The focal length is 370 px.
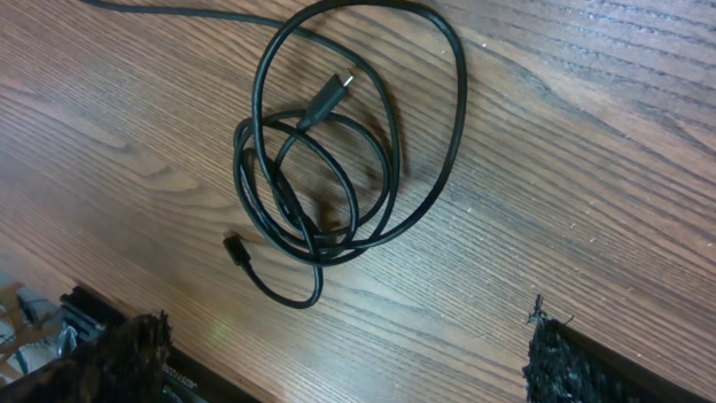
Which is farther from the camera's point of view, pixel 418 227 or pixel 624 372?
pixel 418 227

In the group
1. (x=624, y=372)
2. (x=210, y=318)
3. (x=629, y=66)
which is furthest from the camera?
(x=210, y=318)

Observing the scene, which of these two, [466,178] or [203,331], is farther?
[203,331]

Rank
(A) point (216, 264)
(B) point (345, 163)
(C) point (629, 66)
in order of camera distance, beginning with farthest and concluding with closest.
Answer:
(A) point (216, 264) > (B) point (345, 163) > (C) point (629, 66)

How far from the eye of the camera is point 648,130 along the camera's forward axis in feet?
0.556

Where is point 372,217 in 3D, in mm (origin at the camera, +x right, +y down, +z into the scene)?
(9, 10, 227)

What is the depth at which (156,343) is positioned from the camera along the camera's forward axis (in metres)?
0.088

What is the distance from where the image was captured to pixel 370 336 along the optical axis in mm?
279

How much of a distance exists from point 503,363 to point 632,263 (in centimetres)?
10.4

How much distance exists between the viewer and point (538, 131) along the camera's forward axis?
0.185 m

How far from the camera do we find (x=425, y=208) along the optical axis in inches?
7.61

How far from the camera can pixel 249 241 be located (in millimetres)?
281

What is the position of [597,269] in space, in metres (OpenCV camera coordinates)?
(0.130, 0.037, 0.203)

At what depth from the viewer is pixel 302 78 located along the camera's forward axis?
0.214m

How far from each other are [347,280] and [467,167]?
118mm

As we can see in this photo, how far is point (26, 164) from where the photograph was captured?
1.098 ft

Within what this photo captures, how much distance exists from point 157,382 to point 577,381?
0.313 ft

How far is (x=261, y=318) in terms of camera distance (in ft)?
1.023

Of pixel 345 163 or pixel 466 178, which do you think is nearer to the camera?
pixel 466 178

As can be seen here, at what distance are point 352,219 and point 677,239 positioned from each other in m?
0.162

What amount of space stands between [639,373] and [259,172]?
0.225 meters

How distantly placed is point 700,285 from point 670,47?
12.0cm

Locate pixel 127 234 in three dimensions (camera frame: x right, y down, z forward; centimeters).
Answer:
(-20.5, 3.0, 32.6)
